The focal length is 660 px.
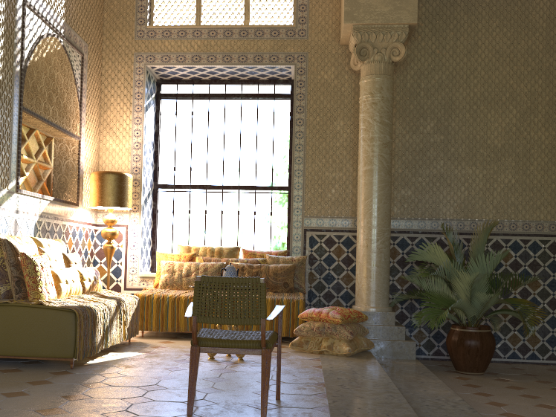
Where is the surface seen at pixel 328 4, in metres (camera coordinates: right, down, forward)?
(0.92, -3.76, 12.44)

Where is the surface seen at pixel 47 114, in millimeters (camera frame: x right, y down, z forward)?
(-3484, -1419, 9878)

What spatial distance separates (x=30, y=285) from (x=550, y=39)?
388 inches

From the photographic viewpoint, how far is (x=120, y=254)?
12.2 m

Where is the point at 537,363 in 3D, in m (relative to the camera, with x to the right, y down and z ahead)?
(4.58, 2.74, 11.79)

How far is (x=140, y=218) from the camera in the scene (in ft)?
40.2

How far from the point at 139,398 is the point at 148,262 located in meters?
6.88

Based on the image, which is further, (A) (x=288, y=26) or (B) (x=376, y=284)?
(A) (x=288, y=26)

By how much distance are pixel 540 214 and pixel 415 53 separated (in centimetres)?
367

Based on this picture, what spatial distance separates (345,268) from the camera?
12.1m

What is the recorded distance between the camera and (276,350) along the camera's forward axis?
32.1 ft

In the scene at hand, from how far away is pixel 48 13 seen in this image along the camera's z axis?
9.90 meters

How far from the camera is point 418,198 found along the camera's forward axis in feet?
39.7

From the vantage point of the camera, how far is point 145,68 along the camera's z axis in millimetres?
12491

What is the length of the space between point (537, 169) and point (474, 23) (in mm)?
2878

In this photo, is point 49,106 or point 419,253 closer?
point 49,106

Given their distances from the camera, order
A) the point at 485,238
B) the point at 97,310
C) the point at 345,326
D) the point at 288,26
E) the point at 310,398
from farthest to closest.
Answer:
the point at 288,26 → the point at 485,238 → the point at 345,326 → the point at 97,310 → the point at 310,398

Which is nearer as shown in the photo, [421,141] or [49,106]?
[49,106]

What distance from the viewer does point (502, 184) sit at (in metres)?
12.1

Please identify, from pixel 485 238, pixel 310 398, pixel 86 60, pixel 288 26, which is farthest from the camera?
pixel 288 26

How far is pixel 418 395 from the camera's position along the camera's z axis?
304 inches

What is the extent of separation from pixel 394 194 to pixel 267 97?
10.7 ft

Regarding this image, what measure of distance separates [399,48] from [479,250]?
11.9 feet
